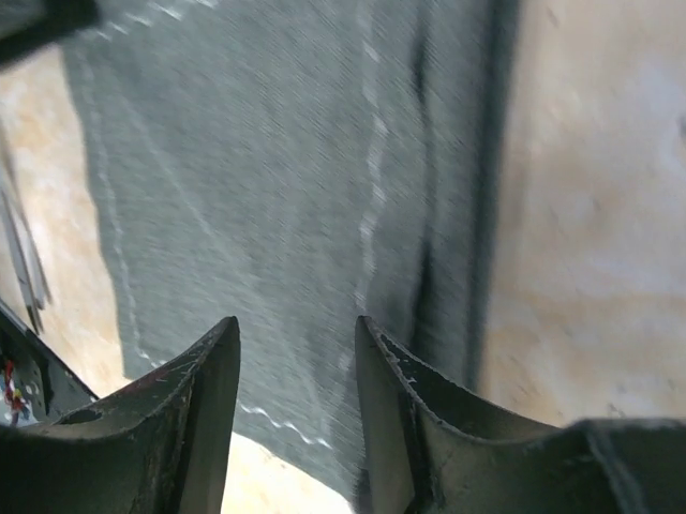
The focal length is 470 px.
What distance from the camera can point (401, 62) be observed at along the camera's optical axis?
0.15m

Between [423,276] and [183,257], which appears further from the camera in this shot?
[183,257]

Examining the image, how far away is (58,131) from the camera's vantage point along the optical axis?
296mm

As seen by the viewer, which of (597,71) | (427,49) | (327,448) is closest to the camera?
(597,71)

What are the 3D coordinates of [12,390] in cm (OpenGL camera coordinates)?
(-36.4, -14.7, -47.9)

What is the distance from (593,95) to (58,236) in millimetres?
359

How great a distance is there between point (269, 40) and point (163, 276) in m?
0.15

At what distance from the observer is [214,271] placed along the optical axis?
234 mm

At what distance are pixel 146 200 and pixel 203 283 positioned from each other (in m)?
0.06

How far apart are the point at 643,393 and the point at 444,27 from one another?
0.409ft

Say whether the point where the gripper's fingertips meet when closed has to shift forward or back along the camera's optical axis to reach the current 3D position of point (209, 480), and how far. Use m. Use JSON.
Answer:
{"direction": "back", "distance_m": 0.051}

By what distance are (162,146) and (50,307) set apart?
0.25 metres

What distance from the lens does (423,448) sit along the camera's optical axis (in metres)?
0.07

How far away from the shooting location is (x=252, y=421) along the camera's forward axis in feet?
0.83

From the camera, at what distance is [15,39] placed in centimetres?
22.7

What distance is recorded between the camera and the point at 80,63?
0.818 ft

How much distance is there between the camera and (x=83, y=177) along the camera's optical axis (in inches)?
11.62

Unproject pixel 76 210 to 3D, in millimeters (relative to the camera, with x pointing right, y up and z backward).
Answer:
(-188, 33, -313)

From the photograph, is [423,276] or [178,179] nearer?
[423,276]

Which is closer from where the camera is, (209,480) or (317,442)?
(209,480)

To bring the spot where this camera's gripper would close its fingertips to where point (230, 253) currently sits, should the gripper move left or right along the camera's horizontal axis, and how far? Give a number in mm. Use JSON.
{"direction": "left", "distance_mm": 40}

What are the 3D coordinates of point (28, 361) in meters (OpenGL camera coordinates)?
(-0.311, -0.103, -0.433)

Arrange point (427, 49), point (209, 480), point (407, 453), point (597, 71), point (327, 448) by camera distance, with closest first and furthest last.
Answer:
point (407, 453) < point (209, 480) < point (597, 71) < point (427, 49) < point (327, 448)

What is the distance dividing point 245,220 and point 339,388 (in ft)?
0.28

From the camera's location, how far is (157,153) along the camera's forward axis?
233 millimetres

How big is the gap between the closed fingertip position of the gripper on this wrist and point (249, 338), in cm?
9.4

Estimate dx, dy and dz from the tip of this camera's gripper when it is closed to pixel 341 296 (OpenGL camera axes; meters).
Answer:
(0.014, 0.006, -0.040)
